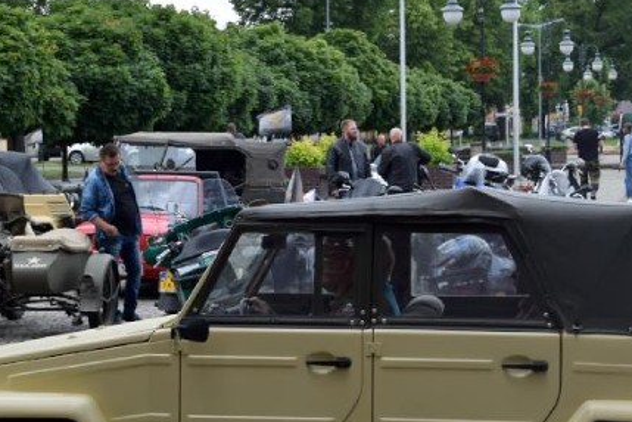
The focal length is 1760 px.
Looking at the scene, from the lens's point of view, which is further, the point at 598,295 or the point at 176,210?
the point at 176,210

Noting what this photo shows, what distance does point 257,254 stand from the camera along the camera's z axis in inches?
292

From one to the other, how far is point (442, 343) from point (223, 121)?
149ft

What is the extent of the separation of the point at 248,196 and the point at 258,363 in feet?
72.0

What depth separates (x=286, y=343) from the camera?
717 cm

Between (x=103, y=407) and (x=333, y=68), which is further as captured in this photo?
(x=333, y=68)

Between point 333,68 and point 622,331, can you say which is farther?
point 333,68

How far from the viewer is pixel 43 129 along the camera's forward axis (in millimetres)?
44220

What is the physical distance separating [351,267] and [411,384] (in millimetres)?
563

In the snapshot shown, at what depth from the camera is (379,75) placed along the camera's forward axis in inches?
2847

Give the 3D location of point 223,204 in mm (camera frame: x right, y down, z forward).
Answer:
(-1191, -85, 22646)

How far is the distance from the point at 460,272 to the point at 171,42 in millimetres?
43433

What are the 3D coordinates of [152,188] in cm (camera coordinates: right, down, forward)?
(-209, -29, 2257)

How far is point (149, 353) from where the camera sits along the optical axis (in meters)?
7.22

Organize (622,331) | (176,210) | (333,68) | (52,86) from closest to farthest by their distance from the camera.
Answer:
(622,331)
(176,210)
(52,86)
(333,68)

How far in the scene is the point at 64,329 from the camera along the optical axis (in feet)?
58.2

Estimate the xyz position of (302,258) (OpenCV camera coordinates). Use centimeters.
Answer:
(-6, 20, 732)

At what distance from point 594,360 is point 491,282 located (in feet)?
1.80

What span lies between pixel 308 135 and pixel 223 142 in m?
40.5

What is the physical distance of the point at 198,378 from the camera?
7.20m

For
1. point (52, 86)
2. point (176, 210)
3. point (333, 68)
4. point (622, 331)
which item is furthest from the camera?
point (333, 68)

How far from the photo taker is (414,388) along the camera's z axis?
706cm

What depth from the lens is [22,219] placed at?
1795 centimetres
